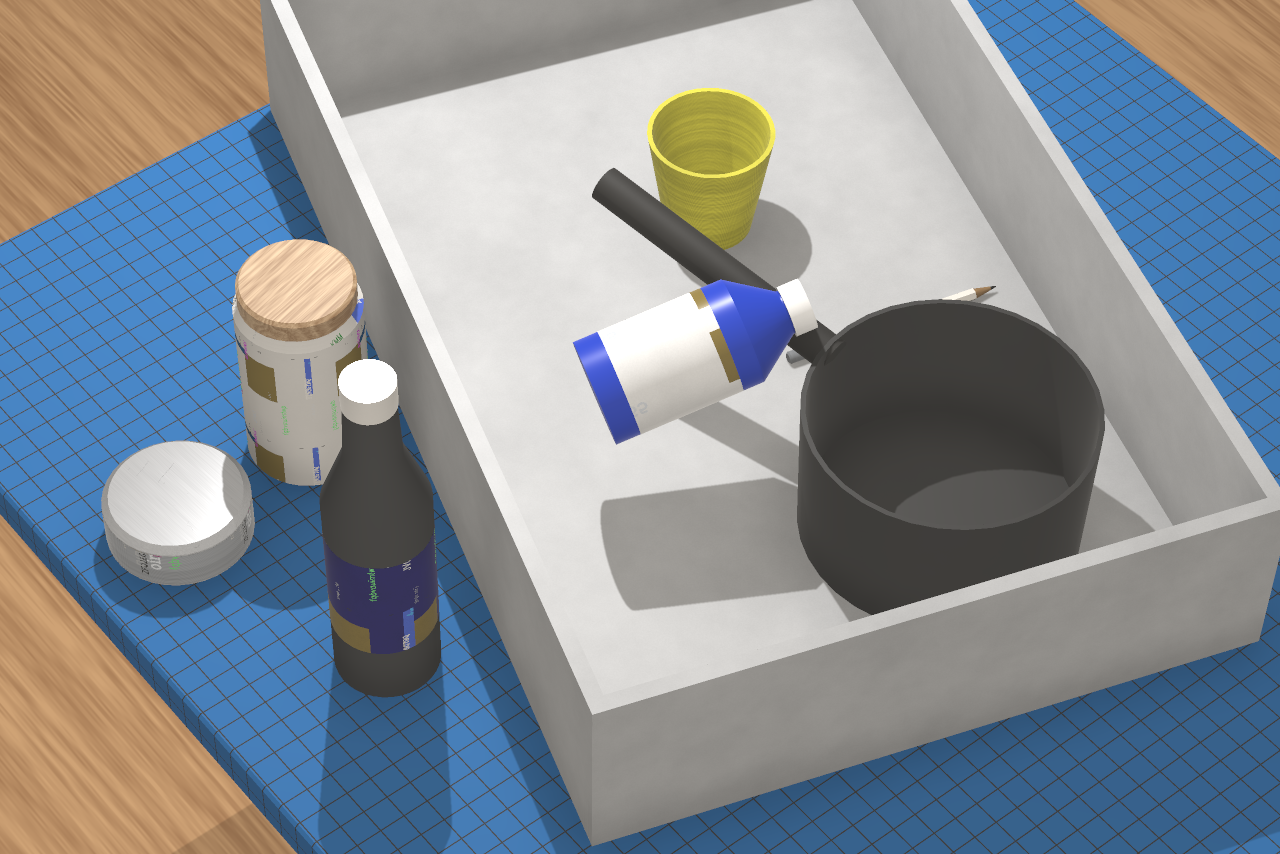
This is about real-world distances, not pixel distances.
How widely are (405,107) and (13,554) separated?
78.7 cm

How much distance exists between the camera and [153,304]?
82.59 inches

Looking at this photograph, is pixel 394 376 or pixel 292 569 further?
pixel 292 569

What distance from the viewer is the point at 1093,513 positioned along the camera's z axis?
199.6 centimetres

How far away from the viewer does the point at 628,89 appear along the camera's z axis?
222.1cm

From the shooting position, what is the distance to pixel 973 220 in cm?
214.8

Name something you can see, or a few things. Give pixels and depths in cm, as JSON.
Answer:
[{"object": "can", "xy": [178, 512], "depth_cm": 194.7}, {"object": "bottle", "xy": [690, 352], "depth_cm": 191.1}]

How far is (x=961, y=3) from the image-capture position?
210.5 cm

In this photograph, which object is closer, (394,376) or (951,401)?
(394,376)

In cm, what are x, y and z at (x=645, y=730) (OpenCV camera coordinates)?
(0.3, 15.7, 178.2)

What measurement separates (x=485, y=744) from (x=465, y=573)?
4.72 inches

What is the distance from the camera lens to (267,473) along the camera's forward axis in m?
2.003

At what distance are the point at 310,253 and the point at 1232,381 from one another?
0.561m

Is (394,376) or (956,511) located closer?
(394,376)

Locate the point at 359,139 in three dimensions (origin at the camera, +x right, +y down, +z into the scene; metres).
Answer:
(-0.178, -0.183, 2.188)

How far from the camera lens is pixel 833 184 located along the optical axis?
2167 mm

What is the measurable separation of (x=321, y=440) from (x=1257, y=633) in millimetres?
541

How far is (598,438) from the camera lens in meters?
2.028
